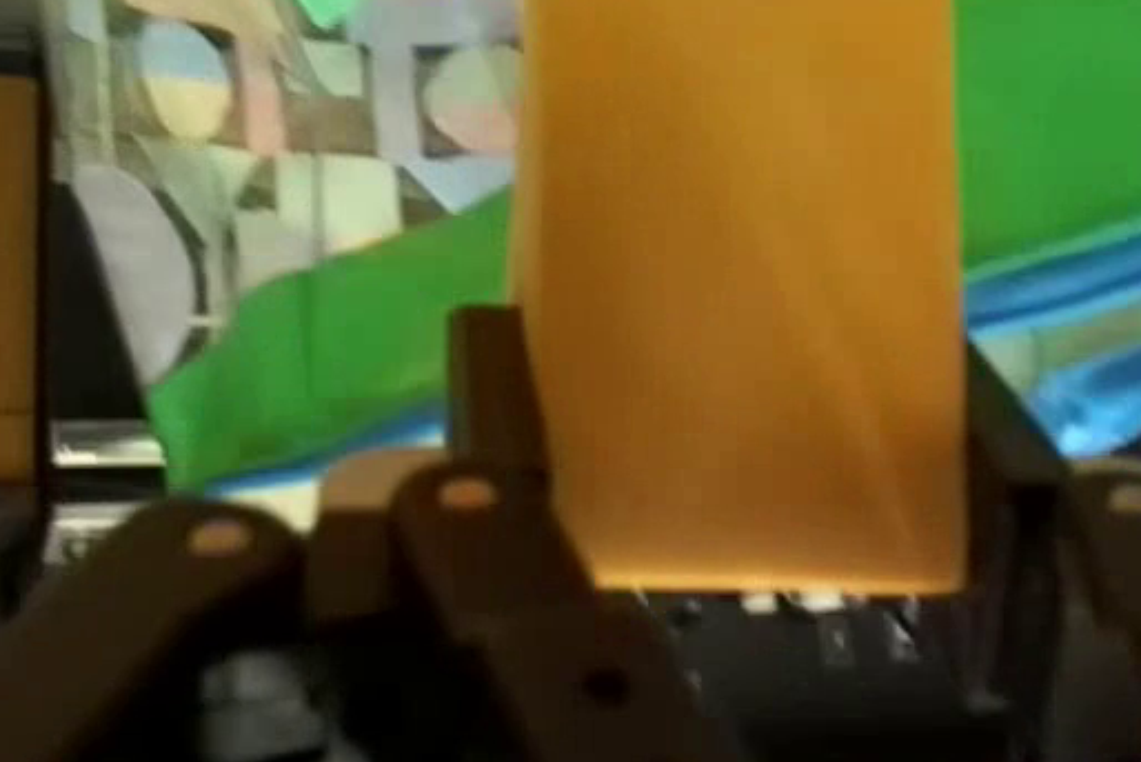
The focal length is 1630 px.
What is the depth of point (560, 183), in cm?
14.6
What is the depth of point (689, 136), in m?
0.147
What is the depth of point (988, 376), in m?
0.149
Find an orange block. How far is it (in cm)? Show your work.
Position in the image: (742, 169)
Edges: (517, 182), (958, 177)
Span in pixels = √((958 − 517)² + (182 − 177)²) = 441 px
Physical span ≈ 4.0 cm
Depth = focal length × physical span / span in pixels = 1630 × 4.0 / 441 = 14.8 cm
